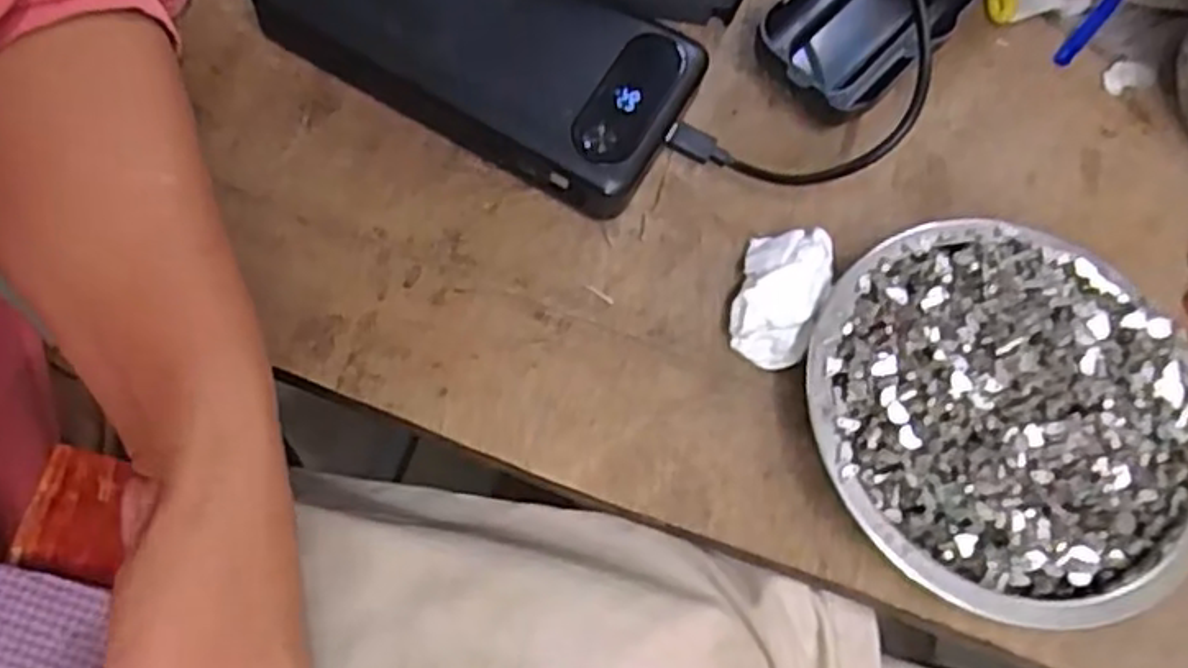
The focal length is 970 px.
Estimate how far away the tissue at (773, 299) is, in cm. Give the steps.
Opposite edges: (814, 227), (766, 371)
Physical span ≈ 5.0 cm
Span in the image = √((814 - 766)² + (371 - 227)²) = 152 px
Depth = focal length × physical span / span in the image = 970 × 5.0 / 152 = 31.9 cm
